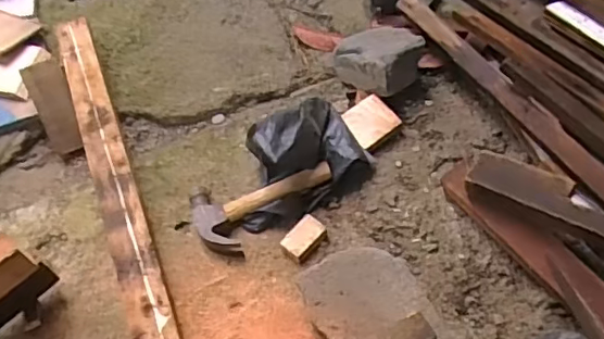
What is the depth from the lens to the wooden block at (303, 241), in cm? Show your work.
Edges: (287, 254), (320, 221)
True size across the line of sight: about 6.7 cm
Size in pixels = sqrt((320 - 287)^2 + (254 - 221)^2) = 47 px
Focal length: about 610 px
Depth = focal length * true size / size in pixels = 610 * 6.7 / 47 = 87.0 cm
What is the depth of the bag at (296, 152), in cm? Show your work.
Edges: (241, 224), (357, 141)
True size across the line of sight: about 21.2 cm
Size in pixels = sqrt((357 - 241)^2 + (224 - 141)^2) = 143 px
Depth = focal length * true size / size in pixels = 610 * 21.2 / 143 = 90.4 cm
